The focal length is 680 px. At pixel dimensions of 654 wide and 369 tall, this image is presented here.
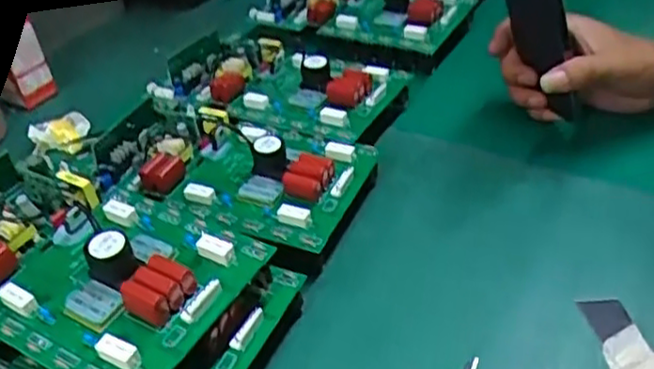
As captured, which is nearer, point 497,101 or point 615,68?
point 615,68

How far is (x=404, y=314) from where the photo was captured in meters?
0.45

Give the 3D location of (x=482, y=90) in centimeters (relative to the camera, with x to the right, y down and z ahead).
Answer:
(13.9, -8.4, 60.6)

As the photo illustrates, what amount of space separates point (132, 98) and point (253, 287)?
0.30 metres

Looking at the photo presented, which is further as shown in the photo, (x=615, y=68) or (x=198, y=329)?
(x=615, y=68)

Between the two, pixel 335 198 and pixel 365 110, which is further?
pixel 365 110

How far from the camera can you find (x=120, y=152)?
0.54 m

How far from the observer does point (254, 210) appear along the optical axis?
0.49 meters

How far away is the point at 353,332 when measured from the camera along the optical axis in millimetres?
446

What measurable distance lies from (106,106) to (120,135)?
108 millimetres

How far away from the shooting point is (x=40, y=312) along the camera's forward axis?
382mm

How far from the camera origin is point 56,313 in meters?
0.38

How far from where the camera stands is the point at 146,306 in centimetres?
36.3

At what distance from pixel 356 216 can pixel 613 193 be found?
198 mm

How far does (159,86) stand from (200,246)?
0.28 m

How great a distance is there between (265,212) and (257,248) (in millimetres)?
89

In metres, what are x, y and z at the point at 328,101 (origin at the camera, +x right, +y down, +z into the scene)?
(0.001, -0.071, 0.581)

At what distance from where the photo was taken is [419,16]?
0.70 m

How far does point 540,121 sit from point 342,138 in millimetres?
186

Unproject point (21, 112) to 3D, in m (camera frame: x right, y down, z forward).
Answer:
(-0.308, -0.072, 0.682)

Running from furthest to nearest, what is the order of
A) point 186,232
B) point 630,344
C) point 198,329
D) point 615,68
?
point 615,68 > point 186,232 > point 198,329 > point 630,344

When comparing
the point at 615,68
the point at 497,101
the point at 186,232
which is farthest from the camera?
the point at 497,101

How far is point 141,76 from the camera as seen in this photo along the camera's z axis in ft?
2.22
